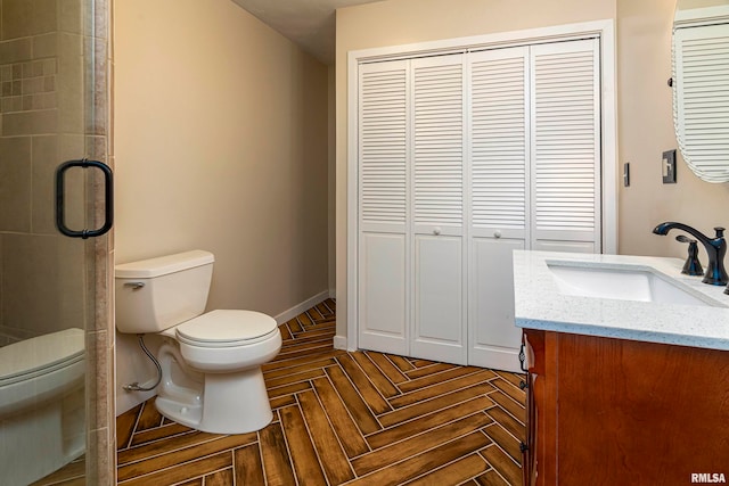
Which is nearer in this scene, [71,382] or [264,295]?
[71,382]

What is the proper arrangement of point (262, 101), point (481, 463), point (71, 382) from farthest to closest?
point (262, 101), point (481, 463), point (71, 382)

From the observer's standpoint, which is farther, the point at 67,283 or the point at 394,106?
the point at 394,106

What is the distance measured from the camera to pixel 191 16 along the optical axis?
2268 millimetres

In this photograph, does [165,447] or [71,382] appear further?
[165,447]

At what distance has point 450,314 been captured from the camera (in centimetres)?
253

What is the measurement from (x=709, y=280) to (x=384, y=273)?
1.80m

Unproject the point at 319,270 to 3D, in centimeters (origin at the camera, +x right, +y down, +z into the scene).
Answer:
(-45, 27, 394)

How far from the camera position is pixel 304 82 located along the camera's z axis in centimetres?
352

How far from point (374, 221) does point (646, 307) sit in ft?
6.43

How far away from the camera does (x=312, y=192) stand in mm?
3750

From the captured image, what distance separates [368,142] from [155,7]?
54.3 inches

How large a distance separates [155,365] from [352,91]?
6.73ft

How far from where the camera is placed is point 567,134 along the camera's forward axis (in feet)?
7.36

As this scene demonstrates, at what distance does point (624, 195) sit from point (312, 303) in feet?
8.76

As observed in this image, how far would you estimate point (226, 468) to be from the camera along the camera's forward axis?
155 cm

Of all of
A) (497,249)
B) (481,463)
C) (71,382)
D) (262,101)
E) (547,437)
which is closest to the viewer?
(547,437)

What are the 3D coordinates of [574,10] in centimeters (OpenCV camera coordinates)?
(118, -130, 220)

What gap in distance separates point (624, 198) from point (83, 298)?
2.45 metres

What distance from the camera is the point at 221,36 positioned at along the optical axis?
98.3 inches

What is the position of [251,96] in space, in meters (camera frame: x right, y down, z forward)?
(-0.81, -1.05, 2.80)

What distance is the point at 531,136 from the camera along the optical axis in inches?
90.7

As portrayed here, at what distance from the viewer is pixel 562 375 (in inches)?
29.2
